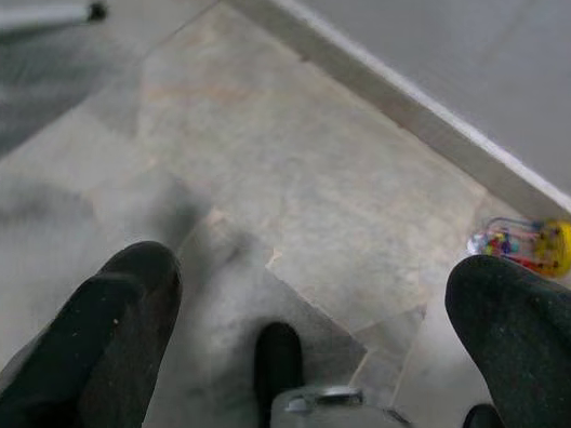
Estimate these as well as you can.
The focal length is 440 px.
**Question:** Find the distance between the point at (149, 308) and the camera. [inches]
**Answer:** ~3.1 inches

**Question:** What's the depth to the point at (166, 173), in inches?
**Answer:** ~27.3 inches

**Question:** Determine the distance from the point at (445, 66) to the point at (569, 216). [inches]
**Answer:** ~11.5 inches

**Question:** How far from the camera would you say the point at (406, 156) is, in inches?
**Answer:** ~28.6 inches

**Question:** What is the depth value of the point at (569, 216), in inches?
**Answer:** ~25.5 inches

